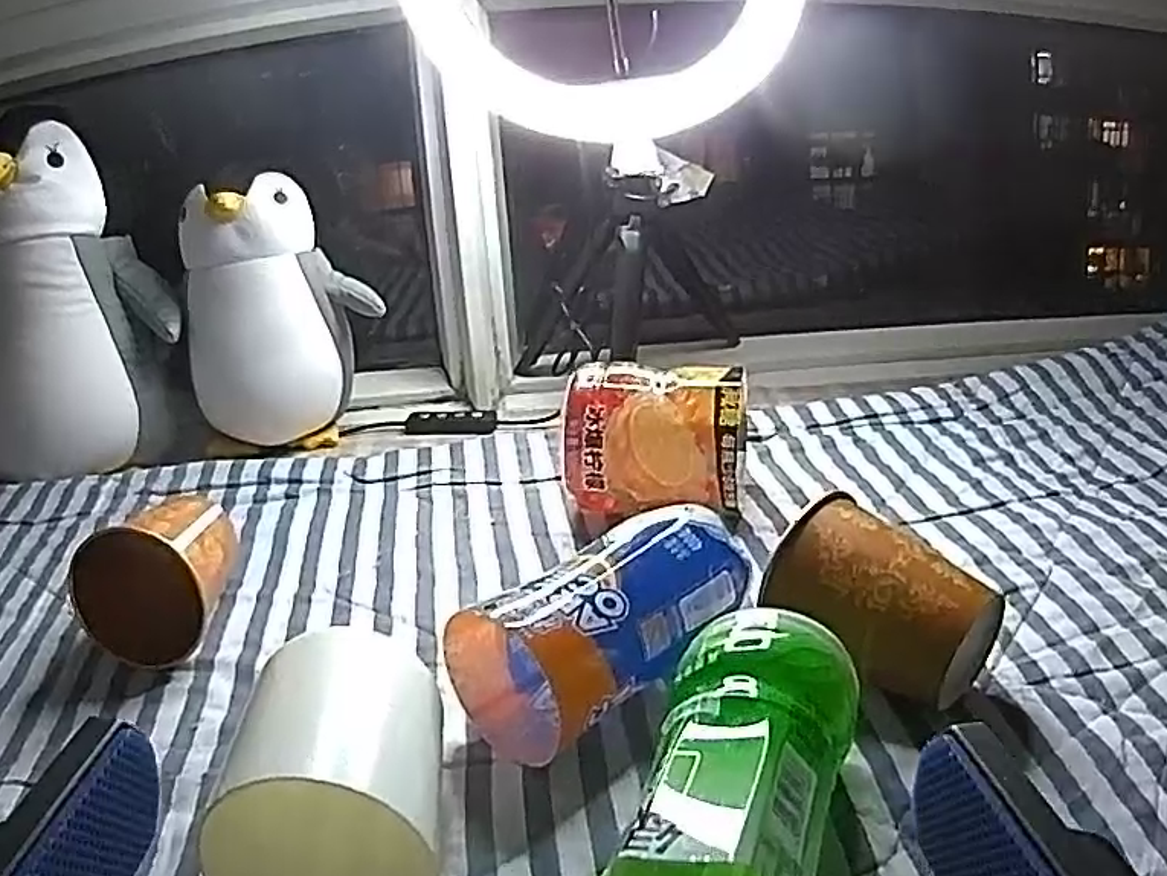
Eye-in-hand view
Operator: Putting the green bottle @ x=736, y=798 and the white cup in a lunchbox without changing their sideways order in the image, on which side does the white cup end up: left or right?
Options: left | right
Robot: left
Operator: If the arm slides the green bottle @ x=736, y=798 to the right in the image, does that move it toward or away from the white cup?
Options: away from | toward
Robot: away from
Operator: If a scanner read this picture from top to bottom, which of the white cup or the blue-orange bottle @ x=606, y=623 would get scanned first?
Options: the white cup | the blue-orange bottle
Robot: the blue-orange bottle
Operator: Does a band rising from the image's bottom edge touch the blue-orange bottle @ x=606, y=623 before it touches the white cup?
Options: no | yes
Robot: no
